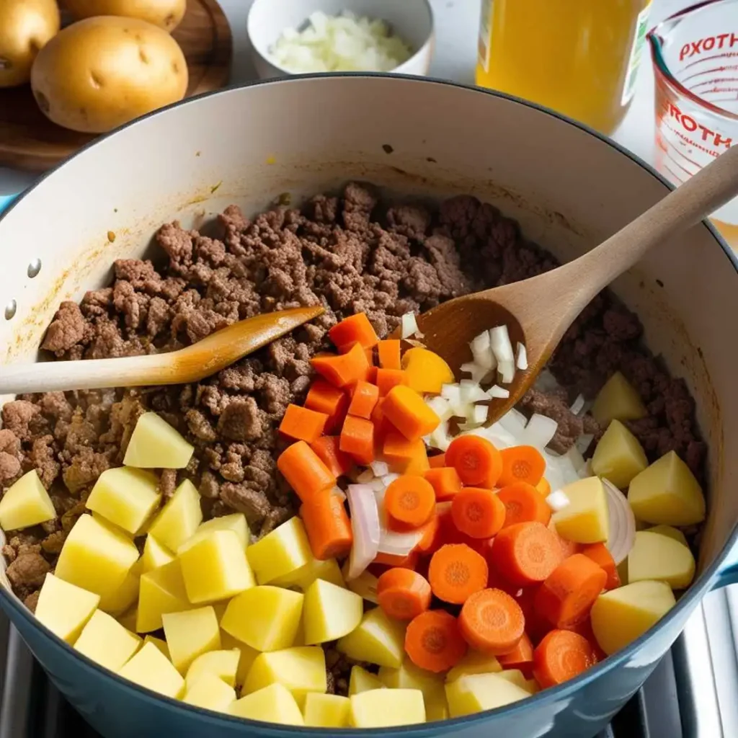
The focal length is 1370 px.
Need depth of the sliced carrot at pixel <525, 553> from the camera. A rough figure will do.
about 583 millimeters
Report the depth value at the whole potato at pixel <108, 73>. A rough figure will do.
about 729 millimeters
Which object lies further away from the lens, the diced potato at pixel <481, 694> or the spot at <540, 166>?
the spot at <540, 166>
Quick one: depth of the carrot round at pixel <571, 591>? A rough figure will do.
about 570 millimeters
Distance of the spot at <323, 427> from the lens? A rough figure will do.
about 633 millimeters
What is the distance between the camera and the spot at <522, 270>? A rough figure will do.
about 705 millimeters
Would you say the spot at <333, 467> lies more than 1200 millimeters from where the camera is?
no
